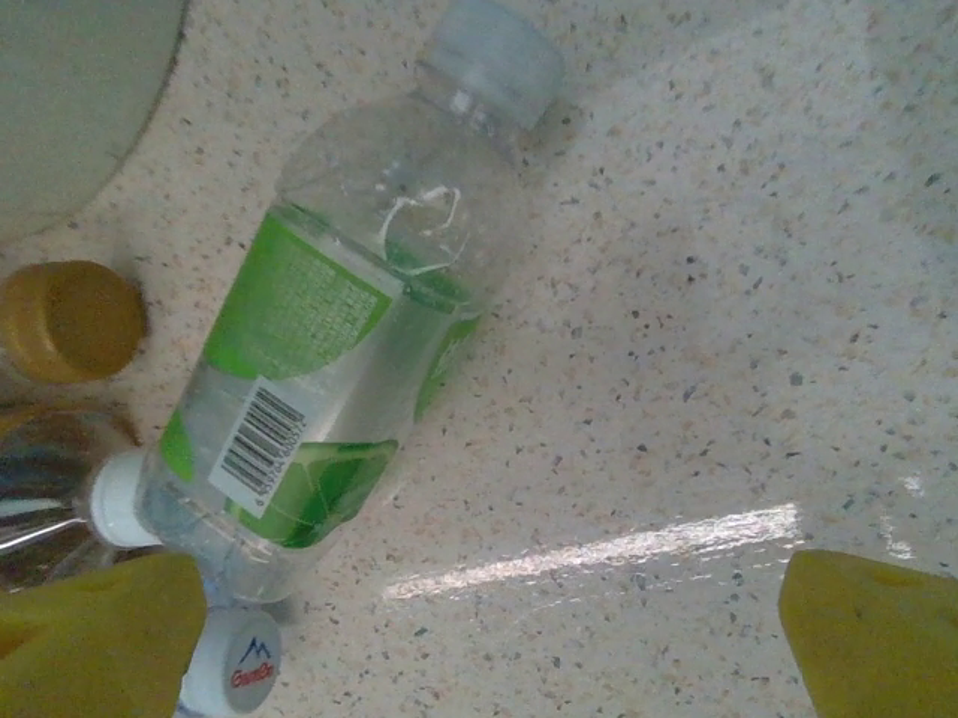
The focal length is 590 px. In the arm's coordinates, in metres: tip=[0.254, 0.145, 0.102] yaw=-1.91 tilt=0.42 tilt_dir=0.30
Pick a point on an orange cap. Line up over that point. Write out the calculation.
Orange cap: at (68, 317)
Going straight down, the gripper lands at: (566, 441)
Offset right in the image ~ -0.149 m
Offset up in the image ~ 0.040 m
Image right, in the arm's axes = (cos(yaw), sin(yaw)) = (cos(-1.91), sin(-1.91)) = (-0.333, -0.943)
Image up, in the arm's axes = (-sin(yaw), cos(yaw)) = (0.943, -0.333)
Move = offset right * image right + offset up * image up = -0.149 * (-0.333, -0.943) + 0.040 * (0.943, -0.333) = (0.087, 0.127) m
Target = tip + move = (0.254, 0.145) + (0.087, 0.127) = (0.341, 0.272) m
Length of the move = sqrt(0.087**2 + 0.127**2) = 0.154 m
Lined up before moving (within 0.02 m)? 0.154 >= 0.02, so no
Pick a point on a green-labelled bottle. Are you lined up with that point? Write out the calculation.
Green-labelled bottle: at (322, 352)
Going straight down, the gripper lands at: (566, 441)
Offset right in the image ~ -0.047 m
Offset up in the image ~ 0.032 m
Image right, in the arm's axes = (cos(yaw), sin(yaw)) = (cos(-1.91), sin(-1.91)) = (-0.333, -0.943)
Image up, in the arm's axes = (-sin(yaw), cos(yaw)) = (0.943, -0.333)
Move = offset right * image right + offset up * image up = -0.047 * (-0.333, -0.943) + 0.032 * (0.943, -0.333) = (0.046, 0.034) m
Target = tip + move = (0.254, 0.145) + (0.046, 0.034) = (0.300, 0.179) m
Length of the move = sqrt(0.046**2 + 0.034**2) = 0.057 m
Lined up (within 0.02 m)? 0.057 >= 0.02, so no
